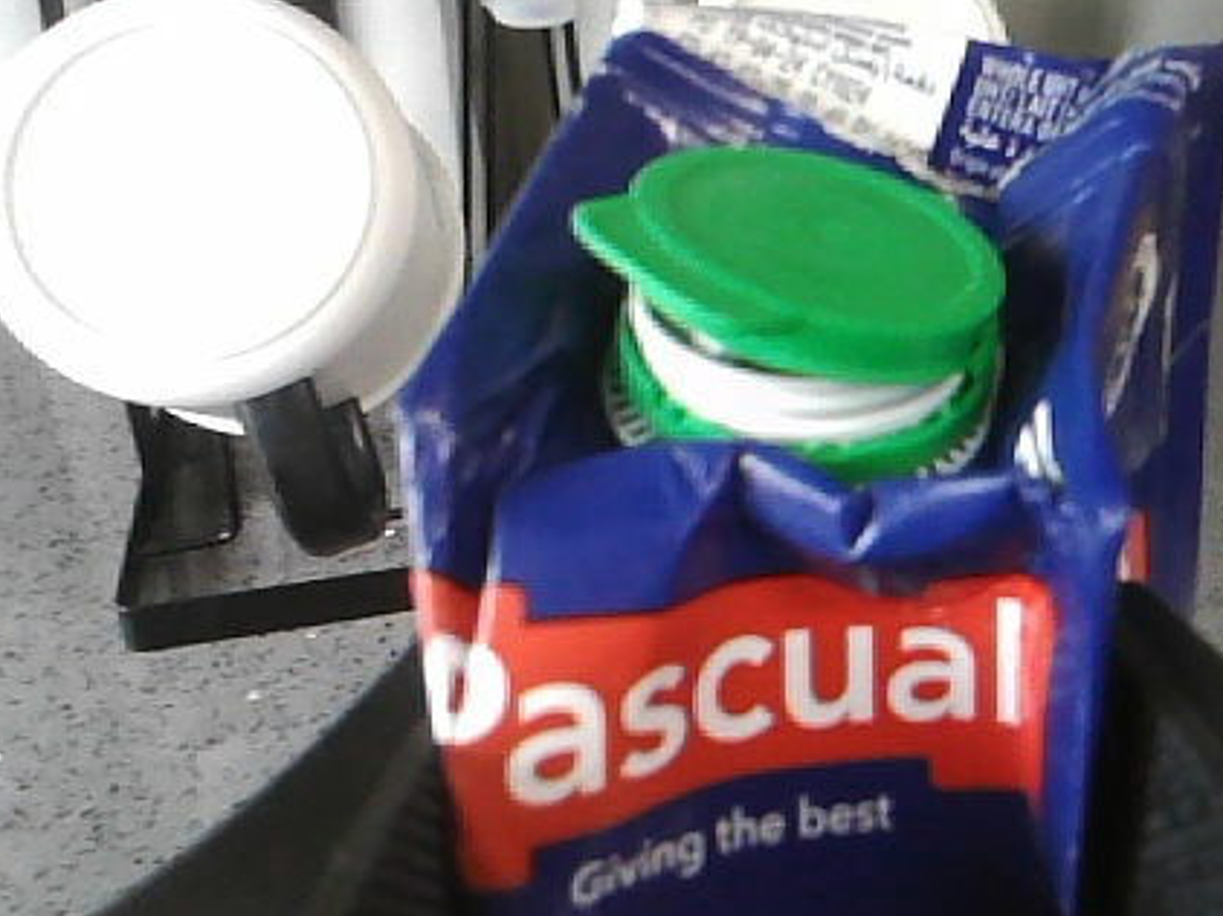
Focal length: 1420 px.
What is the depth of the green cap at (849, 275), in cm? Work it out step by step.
True size ~ 2.8 cm
Endpoints: (598, 200), (992, 318)
Size in the image = sqrt((992 - 598)**2 + (318 - 200)**2) = 411 px
Depth = focal length * true size / size in the image = 1420 * 2.8 / 411 = 9.7 cm
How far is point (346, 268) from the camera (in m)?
0.284
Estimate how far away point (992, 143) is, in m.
0.122
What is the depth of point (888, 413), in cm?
9.3
